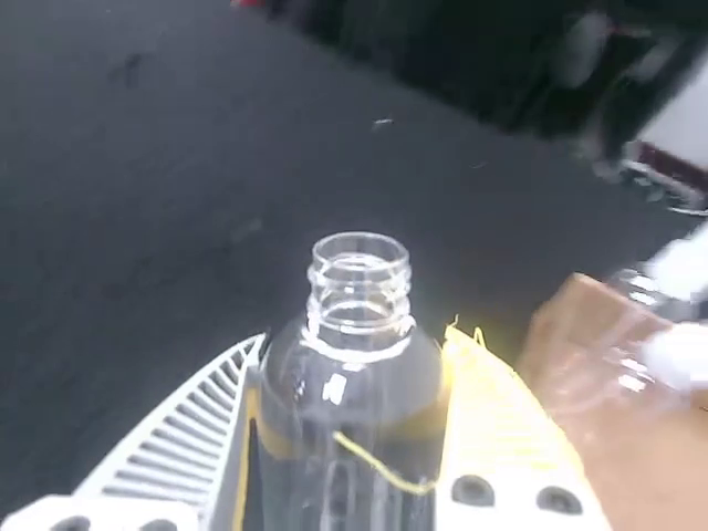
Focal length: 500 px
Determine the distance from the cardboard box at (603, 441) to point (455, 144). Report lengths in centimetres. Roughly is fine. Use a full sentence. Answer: As the crow flies, the cardboard box at (603, 441) to point (455, 144) is 25 cm.
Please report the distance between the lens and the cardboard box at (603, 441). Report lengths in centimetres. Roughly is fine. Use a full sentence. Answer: The estimated depth of the cardboard box at (603, 441) from the camera is 29 cm.
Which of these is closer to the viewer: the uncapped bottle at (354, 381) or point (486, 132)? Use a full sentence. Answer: Of the uncapped bottle at (354, 381) and point (486, 132), the one in front from the camera's view is the uncapped bottle at (354, 381).
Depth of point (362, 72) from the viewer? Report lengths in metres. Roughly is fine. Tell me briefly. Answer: The z-distance from the camera to point (362, 72) is 0.45 m.
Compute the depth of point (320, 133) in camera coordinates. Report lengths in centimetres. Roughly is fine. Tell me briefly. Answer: Point (320, 133) is at a depth of 40 cm.
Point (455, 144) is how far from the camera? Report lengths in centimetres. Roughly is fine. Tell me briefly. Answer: The distance from the camera to point (455, 144) is 42 cm.
